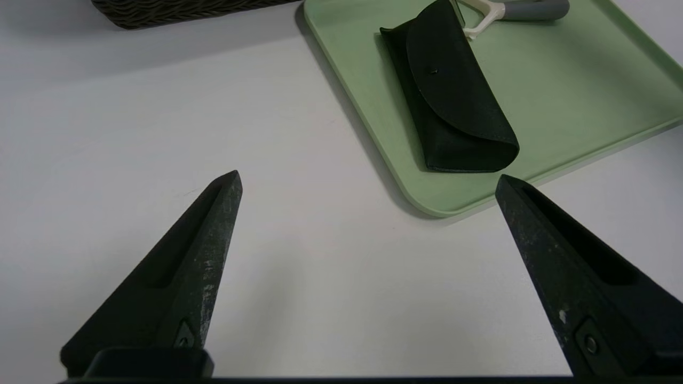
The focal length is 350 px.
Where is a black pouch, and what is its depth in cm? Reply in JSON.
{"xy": [468, 140], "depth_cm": 26.7}
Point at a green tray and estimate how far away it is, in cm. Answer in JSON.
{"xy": [584, 79], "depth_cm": 36.5}
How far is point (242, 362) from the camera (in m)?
0.208
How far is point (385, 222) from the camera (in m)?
0.262
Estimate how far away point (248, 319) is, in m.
0.219
